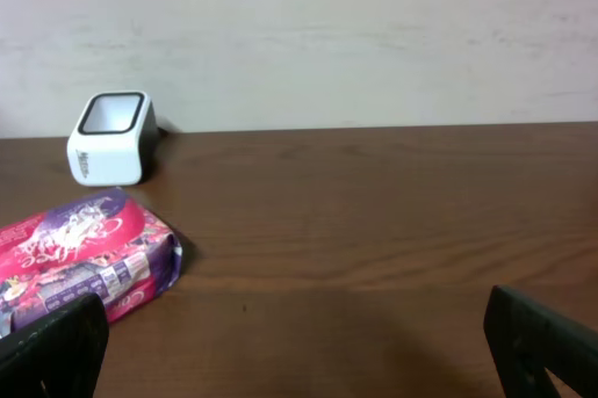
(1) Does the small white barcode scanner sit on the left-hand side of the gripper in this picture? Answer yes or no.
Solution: Yes.
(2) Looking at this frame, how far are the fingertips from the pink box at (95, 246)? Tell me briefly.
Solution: The fingertips are 24.3 cm from the pink box.
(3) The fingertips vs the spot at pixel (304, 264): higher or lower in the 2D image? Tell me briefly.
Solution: The fingertips are lower in the 2D image.
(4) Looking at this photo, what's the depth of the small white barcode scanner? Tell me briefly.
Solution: Maybe 44.3 cm.
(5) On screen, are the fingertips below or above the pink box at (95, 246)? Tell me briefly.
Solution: The fingertips appear below the pink box at (95, 246) in the photo.
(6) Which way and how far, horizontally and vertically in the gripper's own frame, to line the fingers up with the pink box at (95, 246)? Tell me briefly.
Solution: Move 14.9 cm to the left and 8.9 cm down.
